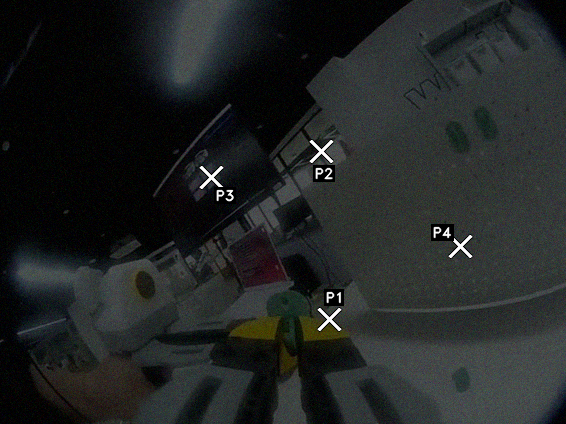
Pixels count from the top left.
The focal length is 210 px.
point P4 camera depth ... 238 mm
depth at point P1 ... 552 mm
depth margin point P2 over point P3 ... 3352 mm
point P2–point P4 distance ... 4073 mm
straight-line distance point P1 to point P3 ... 629 mm
